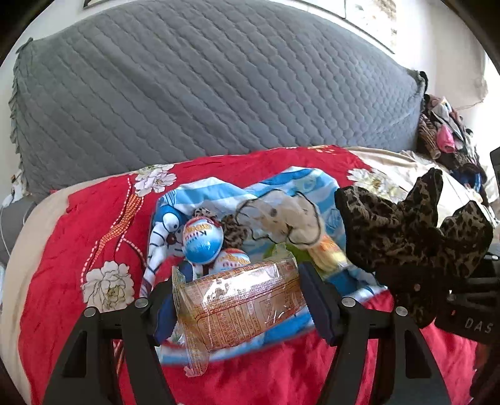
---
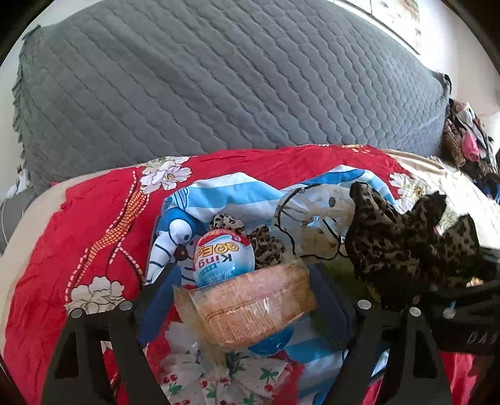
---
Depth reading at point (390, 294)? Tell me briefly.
93 millimetres, roughly.
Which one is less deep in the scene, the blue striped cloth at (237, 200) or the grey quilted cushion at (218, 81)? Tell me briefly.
The blue striped cloth is nearer the lens.
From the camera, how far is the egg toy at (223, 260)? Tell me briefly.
That's 132 millimetres.
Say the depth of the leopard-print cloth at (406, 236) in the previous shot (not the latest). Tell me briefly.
Estimated at 90 millimetres.
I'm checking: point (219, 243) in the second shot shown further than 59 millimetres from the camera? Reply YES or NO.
YES
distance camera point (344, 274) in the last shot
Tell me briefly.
Somewhere near 159 millimetres.
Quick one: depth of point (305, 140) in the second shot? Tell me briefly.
It's roughly 511 millimetres from the lens.
